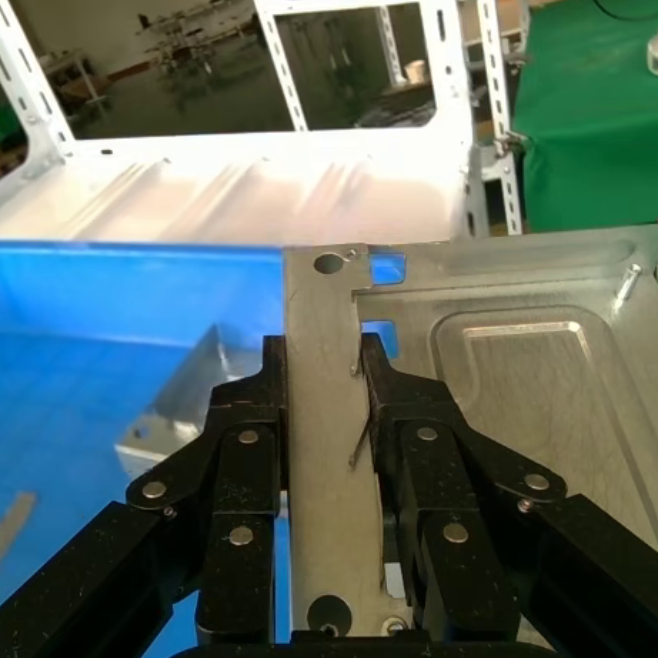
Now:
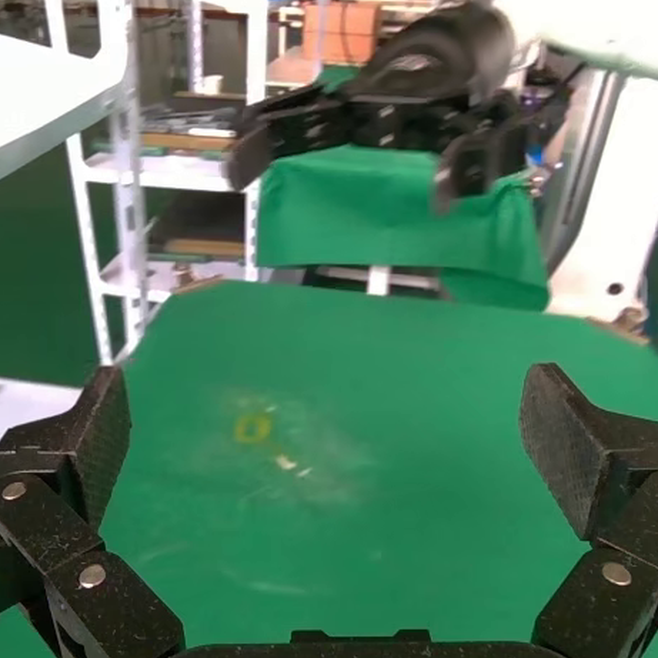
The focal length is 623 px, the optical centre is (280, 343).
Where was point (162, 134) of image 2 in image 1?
hidden
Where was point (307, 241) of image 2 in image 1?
[582, 212]
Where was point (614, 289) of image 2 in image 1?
out of view
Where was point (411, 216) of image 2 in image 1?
out of view
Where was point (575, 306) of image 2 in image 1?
out of view
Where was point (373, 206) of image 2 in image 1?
out of view
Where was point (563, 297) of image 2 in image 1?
out of view
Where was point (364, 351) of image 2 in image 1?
out of view
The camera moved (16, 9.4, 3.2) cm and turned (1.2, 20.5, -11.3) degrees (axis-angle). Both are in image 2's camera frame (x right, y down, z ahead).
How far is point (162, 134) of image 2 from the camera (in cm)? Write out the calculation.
Match in image 1: hidden, so can't triangulate
Depth ≈ 168.5 cm
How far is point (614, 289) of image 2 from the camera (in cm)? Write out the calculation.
Match in image 1: out of view, so can't triangulate
Depth ≈ 211.9 cm
